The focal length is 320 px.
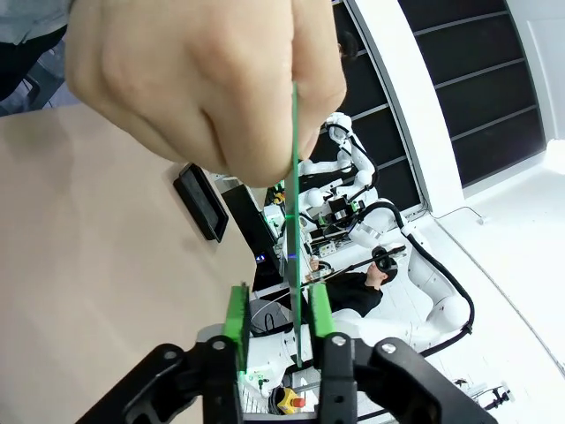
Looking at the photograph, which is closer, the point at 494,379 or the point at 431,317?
the point at 431,317

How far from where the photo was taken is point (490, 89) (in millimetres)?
4100

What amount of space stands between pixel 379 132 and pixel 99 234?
458.0 cm

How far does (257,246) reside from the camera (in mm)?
2002

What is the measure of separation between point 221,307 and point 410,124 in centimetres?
423.8

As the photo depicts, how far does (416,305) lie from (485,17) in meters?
4.564

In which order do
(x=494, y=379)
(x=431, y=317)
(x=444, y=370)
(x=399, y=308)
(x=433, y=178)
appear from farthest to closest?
(x=433, y=178), (x=399, y=308), (x=444, y=370), (x=494, y=379), (x=431, y=317)

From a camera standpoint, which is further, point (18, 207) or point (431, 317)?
point (431, 317)

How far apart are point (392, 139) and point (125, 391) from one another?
16.005 feet

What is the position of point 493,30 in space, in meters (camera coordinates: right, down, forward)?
(3.435, -3.019, 3.709)

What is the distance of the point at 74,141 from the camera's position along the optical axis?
0.404 m

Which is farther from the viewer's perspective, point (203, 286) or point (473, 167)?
point (473, 167)

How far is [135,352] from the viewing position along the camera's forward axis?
0.372 metres

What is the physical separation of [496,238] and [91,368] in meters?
4.385

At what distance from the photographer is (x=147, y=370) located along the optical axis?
9.1 cm

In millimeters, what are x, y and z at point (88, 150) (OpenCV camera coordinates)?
(-305, -105, 434)

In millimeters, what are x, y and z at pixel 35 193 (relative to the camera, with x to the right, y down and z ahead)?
(-297, -28, 304)

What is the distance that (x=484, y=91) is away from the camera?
4117mm

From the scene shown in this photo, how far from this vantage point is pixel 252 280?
36.09 inches

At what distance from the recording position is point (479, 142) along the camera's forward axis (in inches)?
174.69

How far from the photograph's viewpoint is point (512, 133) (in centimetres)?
435.4

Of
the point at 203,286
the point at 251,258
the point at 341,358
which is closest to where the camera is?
the point at 341,358

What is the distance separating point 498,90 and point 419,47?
1.594m
